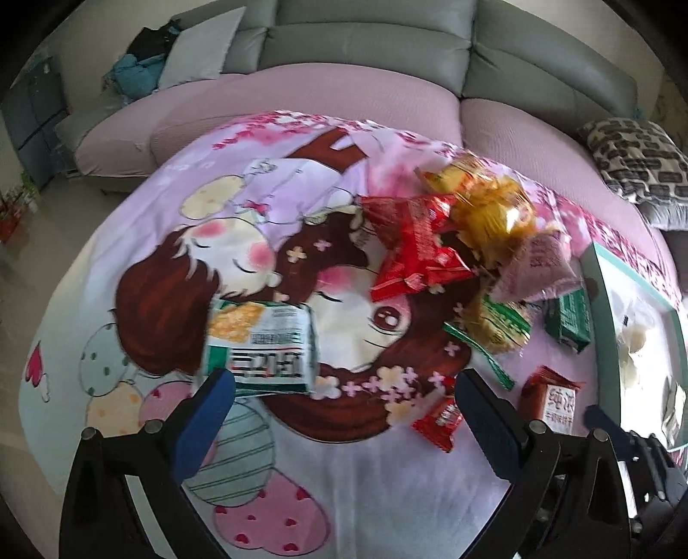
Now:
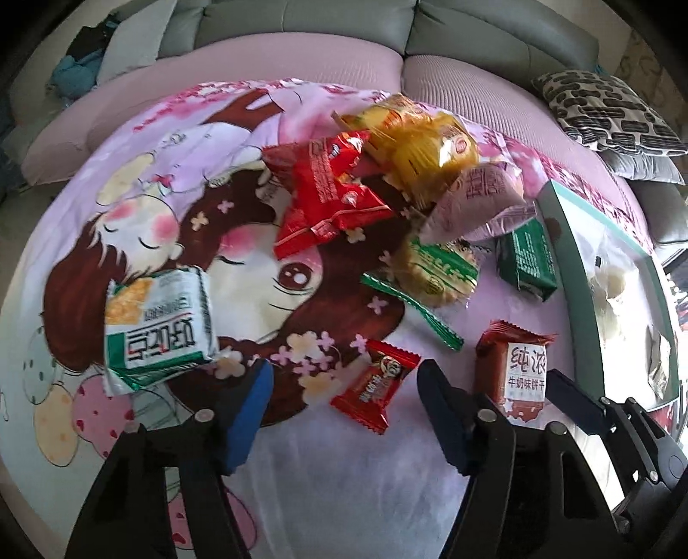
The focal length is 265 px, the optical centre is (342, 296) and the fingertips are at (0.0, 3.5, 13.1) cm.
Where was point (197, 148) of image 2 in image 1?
[289, 182]
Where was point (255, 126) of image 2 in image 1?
[344, 169]
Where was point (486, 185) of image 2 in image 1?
[547, 257]
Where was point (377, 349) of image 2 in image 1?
[451, 384]
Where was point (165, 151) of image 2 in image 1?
[255, 177]
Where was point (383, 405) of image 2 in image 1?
[453, 429]
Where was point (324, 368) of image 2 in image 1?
[407, 397]
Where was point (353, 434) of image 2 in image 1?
[425, 452]
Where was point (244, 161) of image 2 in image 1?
[337, 203]
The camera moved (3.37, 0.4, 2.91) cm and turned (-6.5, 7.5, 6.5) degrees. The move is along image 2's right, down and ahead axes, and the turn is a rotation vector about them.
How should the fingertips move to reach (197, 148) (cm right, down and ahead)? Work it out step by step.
In image 1: (289, 182)
Lens distortion: too large to triangulate
Depth by eye ≈ 17.6 cm
Right of the camera ≈ -12.5 cm
Down from the camera ≈ -12.7 cm
From the fingertips = (right, down, depth) − fingertips = (-12.5, -12.7, 17.6) − (0.0, 3.5, 13.1) = (-12.5, -16.2, 4.5) cm
If I closed now, would that point be between the fingertips? no
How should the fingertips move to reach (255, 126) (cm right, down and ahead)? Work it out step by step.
In image 1: (344, 169)
Lens distortion: too large to triangulate
Depth by eye ≈ 19.3 cm
Right of the camera ≈ -7.9 cm
Down from the camera ≈ -15.3 cm
From the fingertips = (right, down, depth) − fingertips = (-7.9, -15.3, 19.3) − (0.0, 3.5, 13.1) = (-7.9, -18.8, 6.2) cm
If I closed now, would that point be between the fingertips? no
